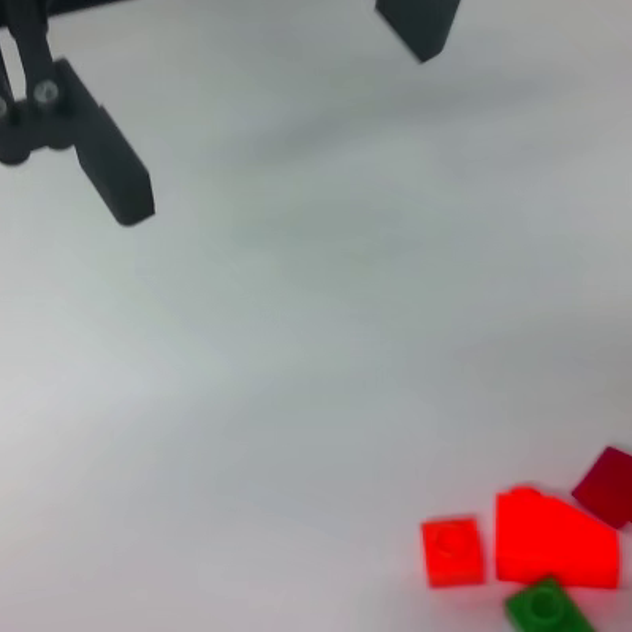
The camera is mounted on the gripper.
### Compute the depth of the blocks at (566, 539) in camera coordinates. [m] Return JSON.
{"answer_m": 0.258}

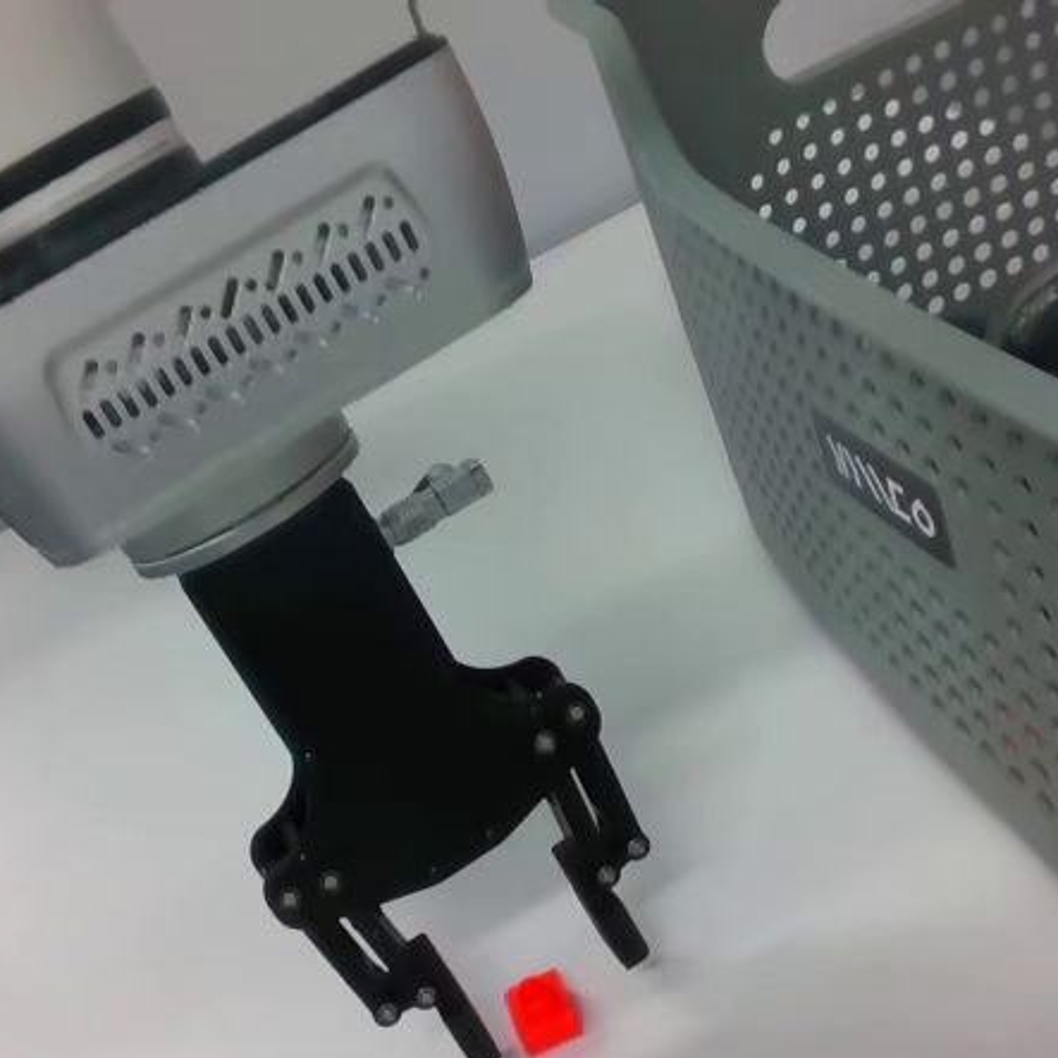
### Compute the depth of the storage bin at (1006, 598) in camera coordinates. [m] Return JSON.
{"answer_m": 0.294}

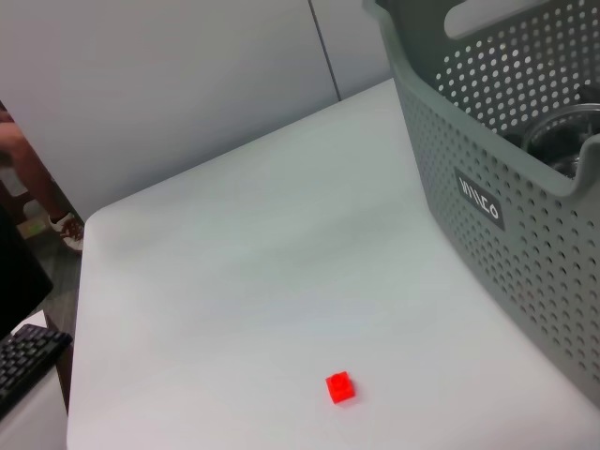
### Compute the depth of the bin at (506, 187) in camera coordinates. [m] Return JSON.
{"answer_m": 0.299}

